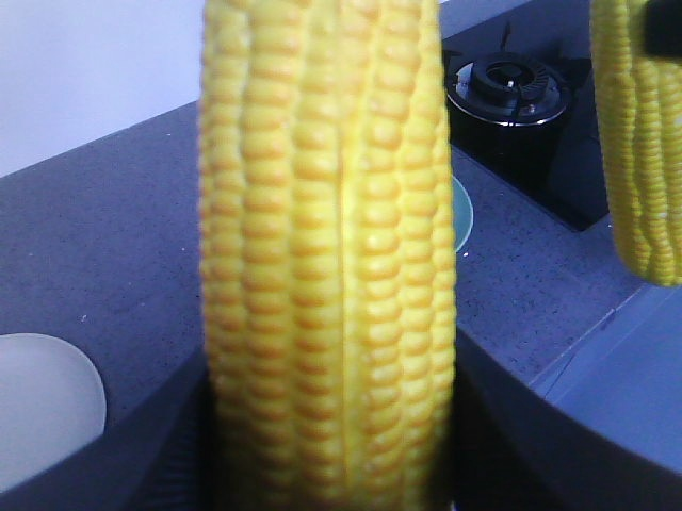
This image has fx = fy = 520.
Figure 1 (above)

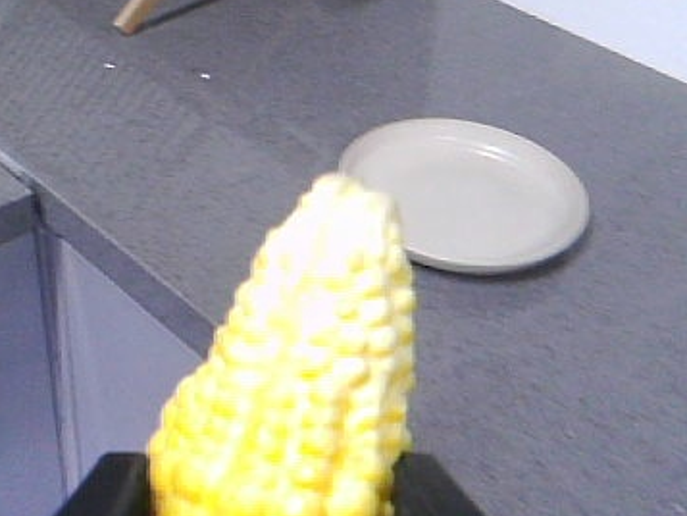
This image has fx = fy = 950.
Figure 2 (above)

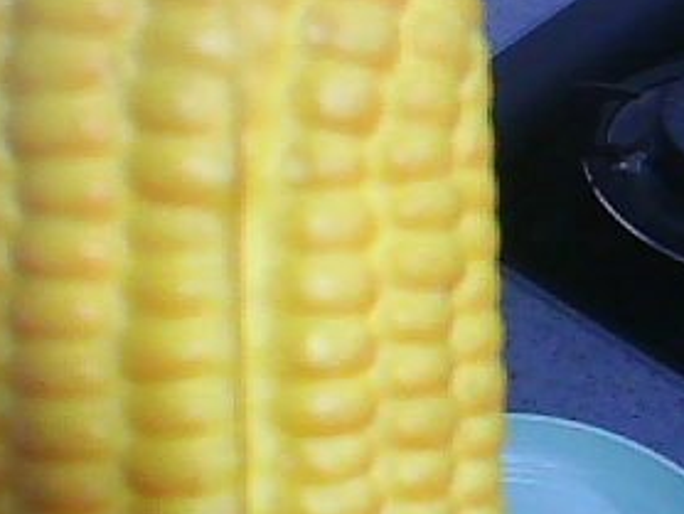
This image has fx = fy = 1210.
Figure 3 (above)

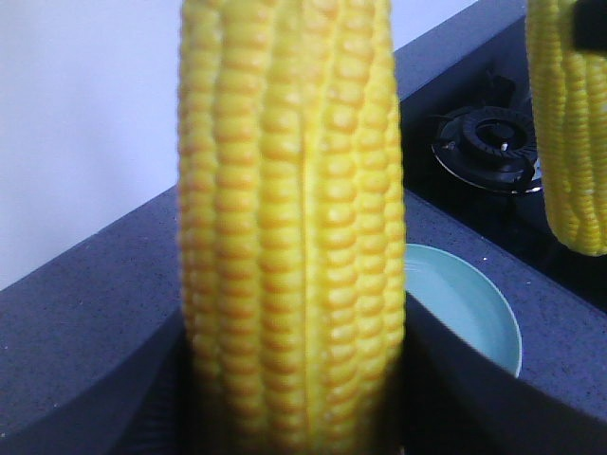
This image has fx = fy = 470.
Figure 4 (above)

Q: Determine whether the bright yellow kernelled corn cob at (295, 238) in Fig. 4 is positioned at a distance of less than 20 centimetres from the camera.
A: yes
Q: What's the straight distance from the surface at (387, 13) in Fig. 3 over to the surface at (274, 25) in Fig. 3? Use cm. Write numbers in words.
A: one centimetre
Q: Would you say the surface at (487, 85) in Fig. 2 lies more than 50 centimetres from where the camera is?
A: yes
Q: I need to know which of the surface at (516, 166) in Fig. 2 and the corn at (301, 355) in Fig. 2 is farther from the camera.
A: the surface at (516, 166) in Fig. 2
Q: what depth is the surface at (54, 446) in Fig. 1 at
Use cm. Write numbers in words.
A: forty-three centimetres
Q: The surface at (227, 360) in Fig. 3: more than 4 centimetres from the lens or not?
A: yes
